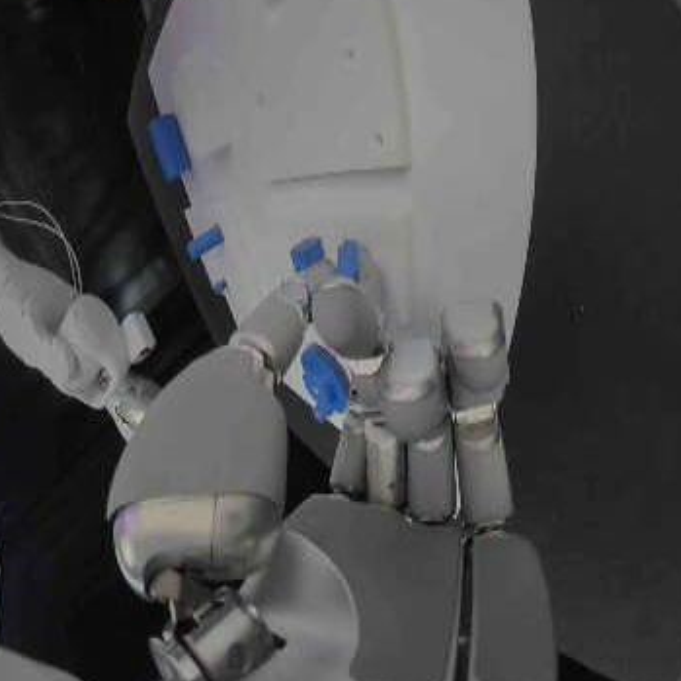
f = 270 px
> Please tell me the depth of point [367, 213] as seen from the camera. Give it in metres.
0.123 metres or so.
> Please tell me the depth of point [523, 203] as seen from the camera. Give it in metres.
0.080 metres or so.
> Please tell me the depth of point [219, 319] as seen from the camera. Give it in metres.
0.519 metres or so.
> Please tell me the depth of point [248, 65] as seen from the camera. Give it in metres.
0.121 metres or so.
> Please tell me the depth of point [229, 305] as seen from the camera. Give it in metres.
0.404 metres or so.
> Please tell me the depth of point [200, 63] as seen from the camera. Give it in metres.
0.144 metres or so.
